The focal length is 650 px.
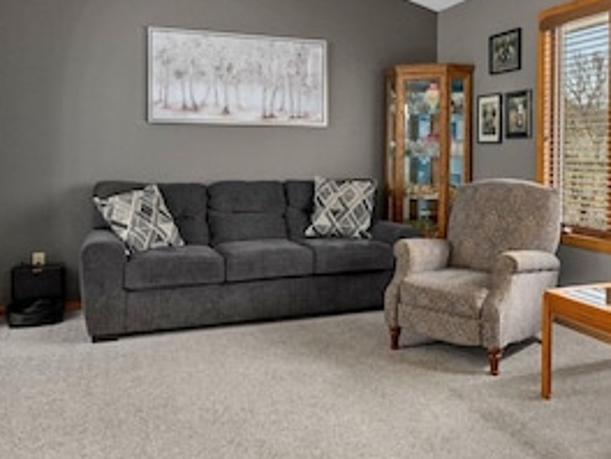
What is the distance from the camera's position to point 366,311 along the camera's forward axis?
4.55m

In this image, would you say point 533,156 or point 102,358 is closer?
point 102,358

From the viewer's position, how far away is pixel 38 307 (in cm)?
437

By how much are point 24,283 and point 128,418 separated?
6.35 feet

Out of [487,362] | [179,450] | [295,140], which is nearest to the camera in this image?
[179,450]

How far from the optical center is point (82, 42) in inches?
184

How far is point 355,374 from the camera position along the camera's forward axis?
3.31 metres

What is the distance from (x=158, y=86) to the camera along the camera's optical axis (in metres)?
4.84

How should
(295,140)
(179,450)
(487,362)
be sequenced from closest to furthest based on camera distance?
(179,450) < (487,362) < (295,140)

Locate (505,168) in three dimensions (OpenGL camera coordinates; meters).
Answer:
(1.49, 0.46, -4.68)

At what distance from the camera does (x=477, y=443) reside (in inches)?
98.1

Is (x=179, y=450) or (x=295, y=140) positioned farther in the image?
(x=295, y=140)

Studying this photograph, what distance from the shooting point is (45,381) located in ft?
11.0

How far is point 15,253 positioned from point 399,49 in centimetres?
334

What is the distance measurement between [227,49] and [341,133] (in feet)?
3.72

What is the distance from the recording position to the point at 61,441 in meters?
2.65

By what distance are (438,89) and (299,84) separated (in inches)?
43.8

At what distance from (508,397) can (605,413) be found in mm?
409

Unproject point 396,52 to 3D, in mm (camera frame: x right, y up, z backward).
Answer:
(795, 1527, -5387)

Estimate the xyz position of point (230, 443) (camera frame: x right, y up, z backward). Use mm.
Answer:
(-270, -793, -2575)

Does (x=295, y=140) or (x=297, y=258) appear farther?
(x=295, y=140)

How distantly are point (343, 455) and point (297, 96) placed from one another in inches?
131

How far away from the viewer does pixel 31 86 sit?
461cm
